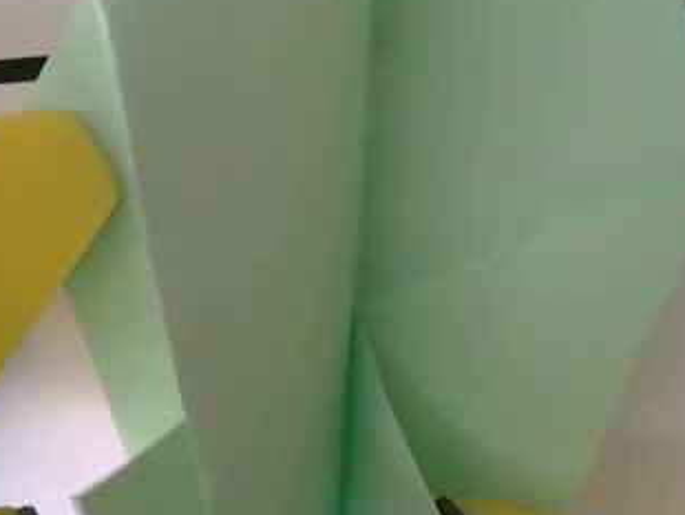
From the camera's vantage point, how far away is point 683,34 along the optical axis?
9.8 centimetres

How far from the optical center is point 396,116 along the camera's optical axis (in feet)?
0.354

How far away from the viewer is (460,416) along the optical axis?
109mm

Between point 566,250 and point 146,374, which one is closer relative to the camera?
point 566,250

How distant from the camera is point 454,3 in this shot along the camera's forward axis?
4.06 inches

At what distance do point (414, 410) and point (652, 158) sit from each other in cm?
4.0

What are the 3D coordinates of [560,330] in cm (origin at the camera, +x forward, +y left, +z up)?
(10.4, -2.4, -0.8)

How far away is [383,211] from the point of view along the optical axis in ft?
0.361

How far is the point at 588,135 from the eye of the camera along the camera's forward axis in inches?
3.98

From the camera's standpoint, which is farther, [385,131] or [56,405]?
[56,405]

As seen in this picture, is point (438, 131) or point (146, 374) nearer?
point (438, 131)

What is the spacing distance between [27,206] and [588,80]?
0.068 m

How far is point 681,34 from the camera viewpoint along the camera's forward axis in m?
0.098

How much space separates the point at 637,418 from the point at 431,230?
0.103 ft

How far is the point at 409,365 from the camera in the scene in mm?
110

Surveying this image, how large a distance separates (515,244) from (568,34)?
0.024m

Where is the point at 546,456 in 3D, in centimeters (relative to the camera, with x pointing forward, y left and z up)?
(10.7, -2.3, -2.3)

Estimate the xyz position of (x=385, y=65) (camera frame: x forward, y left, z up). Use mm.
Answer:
(107, -5, 23)

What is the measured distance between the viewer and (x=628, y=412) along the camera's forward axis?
0.106 metres

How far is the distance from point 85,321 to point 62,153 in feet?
0.101
